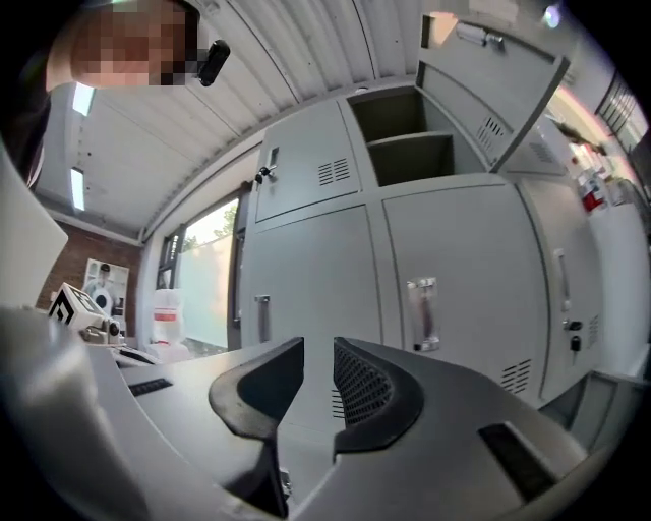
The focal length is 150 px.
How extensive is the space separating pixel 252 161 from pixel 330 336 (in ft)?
5.68

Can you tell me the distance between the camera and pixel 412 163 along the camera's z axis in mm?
392

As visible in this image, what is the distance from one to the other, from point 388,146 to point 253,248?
445mm

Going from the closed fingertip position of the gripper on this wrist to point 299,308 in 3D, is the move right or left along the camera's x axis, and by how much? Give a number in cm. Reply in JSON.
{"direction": "left", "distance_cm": 3.7}

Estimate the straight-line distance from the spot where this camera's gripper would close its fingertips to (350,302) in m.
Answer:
0.14

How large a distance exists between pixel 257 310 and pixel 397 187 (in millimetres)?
368

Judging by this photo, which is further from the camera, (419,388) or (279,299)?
(279,299)

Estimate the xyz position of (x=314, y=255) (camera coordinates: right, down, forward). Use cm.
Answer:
(-1.7, -1.1, 28.1)

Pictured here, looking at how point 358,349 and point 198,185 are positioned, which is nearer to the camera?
point 358,349

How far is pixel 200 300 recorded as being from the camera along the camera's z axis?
1.55 metres

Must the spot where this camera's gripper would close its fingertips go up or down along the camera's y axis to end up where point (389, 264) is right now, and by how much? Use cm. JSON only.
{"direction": "up", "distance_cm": 4.9}

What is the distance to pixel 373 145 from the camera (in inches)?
13.74

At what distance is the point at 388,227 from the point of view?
0.25m

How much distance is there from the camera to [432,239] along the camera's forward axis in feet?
0.70

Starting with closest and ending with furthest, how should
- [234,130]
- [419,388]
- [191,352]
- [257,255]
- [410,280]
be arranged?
[419,388] → [410,280] → [257,255] → [234,130] → [191,352]

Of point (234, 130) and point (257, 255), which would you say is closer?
point (257, 255)

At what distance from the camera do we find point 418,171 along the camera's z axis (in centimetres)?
41.8

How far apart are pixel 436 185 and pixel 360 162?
0.16 meters

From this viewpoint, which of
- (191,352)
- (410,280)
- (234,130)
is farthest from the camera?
(191,352)

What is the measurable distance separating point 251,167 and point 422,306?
1829 millimetres

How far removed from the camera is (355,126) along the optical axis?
1.054 feet

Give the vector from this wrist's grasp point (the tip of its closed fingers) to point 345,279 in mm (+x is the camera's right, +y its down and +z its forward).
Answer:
(43, -24, 146)

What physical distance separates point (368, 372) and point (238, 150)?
74.96 inches

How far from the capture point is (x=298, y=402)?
22.8 centimetres

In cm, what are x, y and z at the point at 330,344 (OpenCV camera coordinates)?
(1.0, 13.7, 23.7)

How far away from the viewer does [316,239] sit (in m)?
0.29

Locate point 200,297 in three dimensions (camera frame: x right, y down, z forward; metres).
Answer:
(-1.494, 0.436, 1.556)
